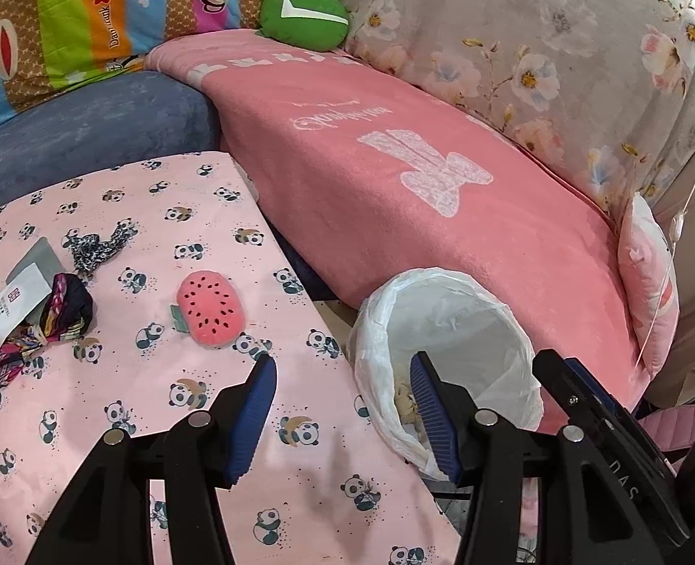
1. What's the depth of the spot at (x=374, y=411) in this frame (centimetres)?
26.3
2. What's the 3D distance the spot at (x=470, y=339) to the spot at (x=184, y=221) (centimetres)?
43.3
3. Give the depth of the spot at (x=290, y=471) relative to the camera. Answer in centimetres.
22.1
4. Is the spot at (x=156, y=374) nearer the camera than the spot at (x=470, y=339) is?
Yep
